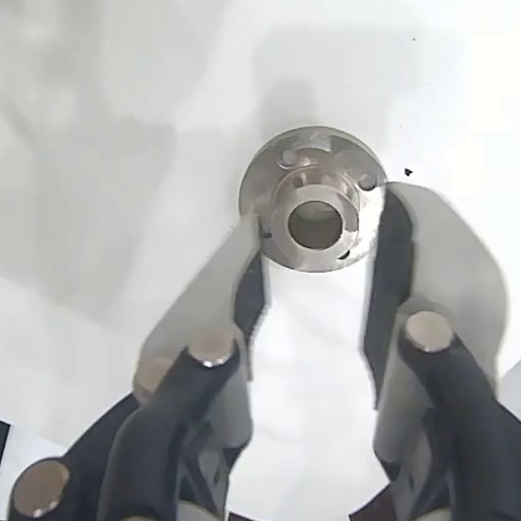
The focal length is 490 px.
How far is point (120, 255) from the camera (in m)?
0.192
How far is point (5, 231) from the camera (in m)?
0.188
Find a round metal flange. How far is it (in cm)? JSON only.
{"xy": [314, 188], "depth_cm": 15.6}
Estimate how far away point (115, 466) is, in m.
0.069
